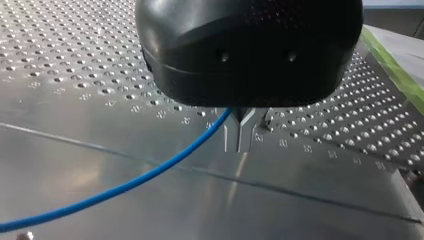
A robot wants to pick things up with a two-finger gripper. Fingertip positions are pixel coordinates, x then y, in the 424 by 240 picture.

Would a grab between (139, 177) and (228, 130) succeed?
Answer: Yes

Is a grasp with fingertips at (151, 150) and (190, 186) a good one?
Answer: Yes

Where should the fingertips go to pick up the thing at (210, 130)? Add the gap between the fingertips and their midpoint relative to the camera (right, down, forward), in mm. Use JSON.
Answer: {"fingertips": [[129, 167], [233, 134]], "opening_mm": 83, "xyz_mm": [-18, 13, 203]}

